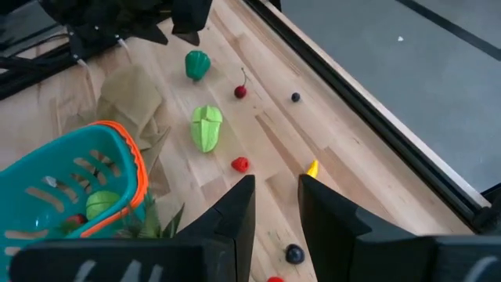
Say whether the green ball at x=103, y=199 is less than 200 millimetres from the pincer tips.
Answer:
no
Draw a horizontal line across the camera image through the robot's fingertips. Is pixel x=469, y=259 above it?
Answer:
no
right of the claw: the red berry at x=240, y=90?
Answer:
no
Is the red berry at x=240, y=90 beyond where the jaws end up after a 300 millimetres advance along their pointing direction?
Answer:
yes
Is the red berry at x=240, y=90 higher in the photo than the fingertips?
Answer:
yes
